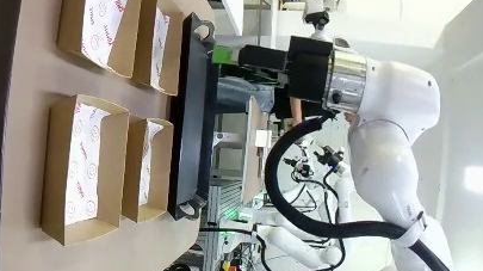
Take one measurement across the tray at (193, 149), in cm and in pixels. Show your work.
Real span ≈ 40.8 cm
Edge pixels: (185, 217), (199, 18)
Apparent span = √((199 − 185)² + (217 − 18)²) = 199 px
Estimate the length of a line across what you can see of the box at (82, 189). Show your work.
Real span ≈ 15.7 cm
Edge pixels: (78, 241), (90, 97)
Apparent span = √((90 − 78)² + (241 − 97)²) = 144 px
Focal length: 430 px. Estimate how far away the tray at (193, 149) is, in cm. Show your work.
Depth = focal length × real span / apparent span = 430 × 40.8 / 199 = 88.2 cm
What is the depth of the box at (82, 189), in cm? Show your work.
Depth = focal length × real span / apparent span = 430 × 15.7 / 144 = 46.9 cm
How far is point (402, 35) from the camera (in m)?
3.804
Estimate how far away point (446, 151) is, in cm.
350.7
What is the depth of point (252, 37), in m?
4.086
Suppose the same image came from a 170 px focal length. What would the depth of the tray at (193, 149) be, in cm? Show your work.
Depth = focal length × real span / apparent span = 170 × 40.8 / 199 = 34.9 cm
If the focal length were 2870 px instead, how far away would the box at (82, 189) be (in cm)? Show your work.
Depth = focal length × real span / apparent span = 2870 × 15.7 / 144 = 312.9 cm
